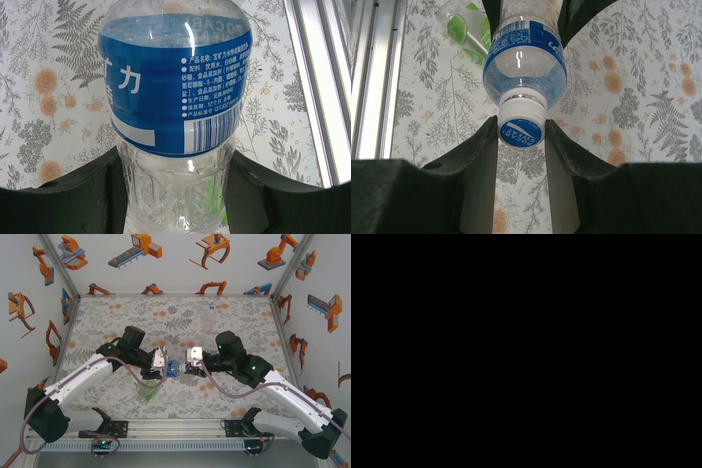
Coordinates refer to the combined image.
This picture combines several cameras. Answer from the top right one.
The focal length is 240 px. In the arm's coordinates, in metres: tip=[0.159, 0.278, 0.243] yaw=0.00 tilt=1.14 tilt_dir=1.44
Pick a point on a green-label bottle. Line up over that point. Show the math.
Green-label bottle: pixel (467, 32)
Spot straight below the gripper: (522, 124)
Offset right in the image ≈ -0.035 m
Offset up in the image ≈ 0.151 m
Image right, in the arm's axes = (cos(yaw), sin(yaw)) = (cos(0.00), sin(0.00)) = (1.000, 0.000)
Image up, in the arm's axes = (-sin(yaw), cos(yaw)) = (0.000, 1.000)
Move = offset right · image right + offset up · image up = -0.035 · (1.000, 0.000) + 0.151 · (0.000, 1.000) = (-0.035, 0.151) m
Goal = tip + move = (0.159, 0.278) + (-0.035, 0.151) = (0.124, 0.429) m
Distance to move = √((-0.035)² + 0.151²) = 0.155 m
Already lined up (within 0.02 m)? 0.155 ≥ 0.02, so no
